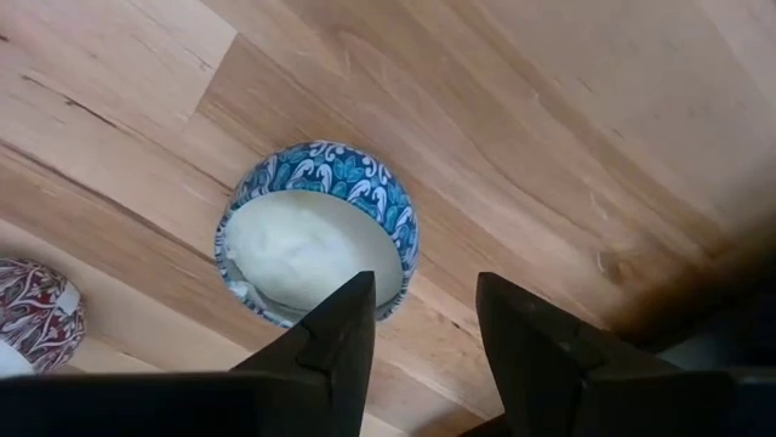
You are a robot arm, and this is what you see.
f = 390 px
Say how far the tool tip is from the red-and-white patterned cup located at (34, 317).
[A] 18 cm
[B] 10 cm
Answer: [A] 18 cm
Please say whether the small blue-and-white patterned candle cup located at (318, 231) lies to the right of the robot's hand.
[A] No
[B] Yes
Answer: [A] No
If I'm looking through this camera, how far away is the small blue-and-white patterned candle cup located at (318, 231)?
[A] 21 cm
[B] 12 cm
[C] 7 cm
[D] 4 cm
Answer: [B] 12 cm
